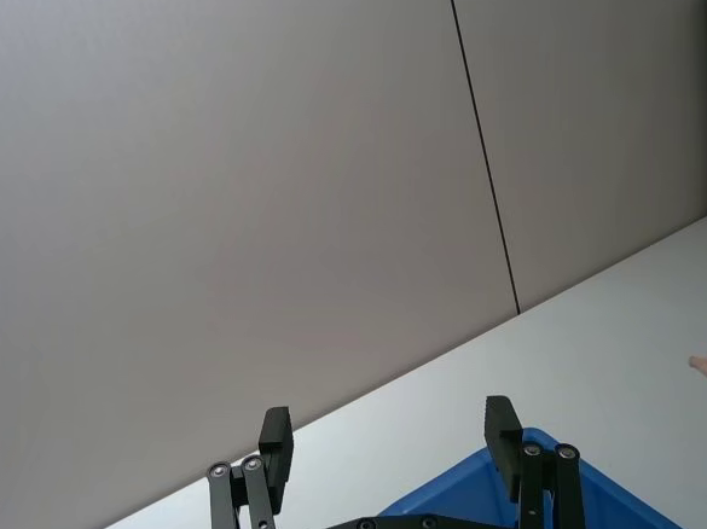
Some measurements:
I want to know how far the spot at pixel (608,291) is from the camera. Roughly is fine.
Along the camera's viewing axis, the spot at pixel (608,291) is 66 cm out.
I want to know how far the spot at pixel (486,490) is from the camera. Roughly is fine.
Along the camera's viewing axis, the spot at pixel (486,490) is 35 cm out.
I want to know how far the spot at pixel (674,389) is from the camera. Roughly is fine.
Along the camera's viewing axis, the spot at pixel (674,389) is 46 cm out.
